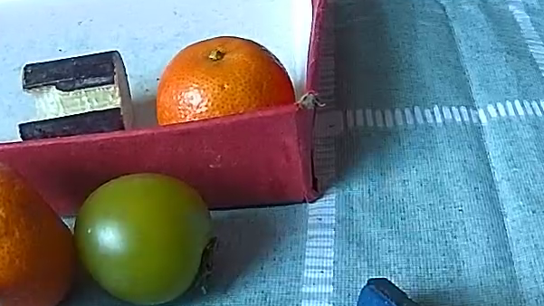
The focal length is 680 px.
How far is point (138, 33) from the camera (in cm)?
30.7
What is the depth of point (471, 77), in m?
0.23
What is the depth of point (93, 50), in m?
0.30
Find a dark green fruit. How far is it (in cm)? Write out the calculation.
Pixel: (143, 230)
Edge pixels: (78, 215), (202, 257)
Span in the image = √((202 - 78)² + (257 - 215)²) = 131 px
Real span ≈ 3.3 cm
Depth = focal length · real span / span in the image = 680 · 3.3 / 131 = 17.1 cm
